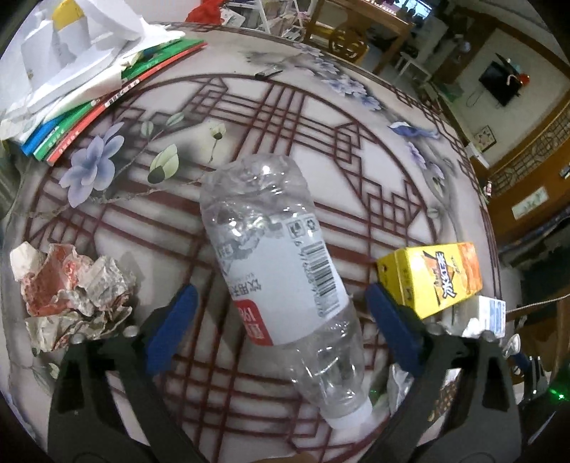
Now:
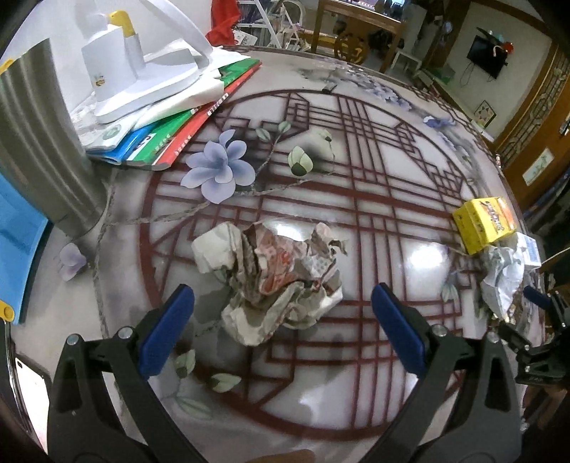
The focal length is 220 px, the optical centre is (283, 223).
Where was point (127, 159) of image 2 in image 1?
[33, 152]
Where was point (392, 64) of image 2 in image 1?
[398, 71]
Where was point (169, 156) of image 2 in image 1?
[56, 152]
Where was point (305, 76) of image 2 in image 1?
[249, 59]
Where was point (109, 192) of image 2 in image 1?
[21, 182]
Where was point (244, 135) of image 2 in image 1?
[129, 129]
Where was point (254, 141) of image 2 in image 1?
[133, 137]
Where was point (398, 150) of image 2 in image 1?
[323, 157]
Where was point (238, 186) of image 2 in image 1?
[93, 190]
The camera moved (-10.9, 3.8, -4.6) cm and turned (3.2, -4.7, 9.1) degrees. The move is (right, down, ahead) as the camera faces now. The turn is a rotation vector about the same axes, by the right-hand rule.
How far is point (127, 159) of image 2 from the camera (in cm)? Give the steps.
In image 1: (33, 152)
Lens distortion: too large to triangulate
Depth by eye ≈ 17.1 cm
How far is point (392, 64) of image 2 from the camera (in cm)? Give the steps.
In image 1: (398, 71)
Lens distortion: too large to triangulate
Depth by eye ≈ 298.8 cm
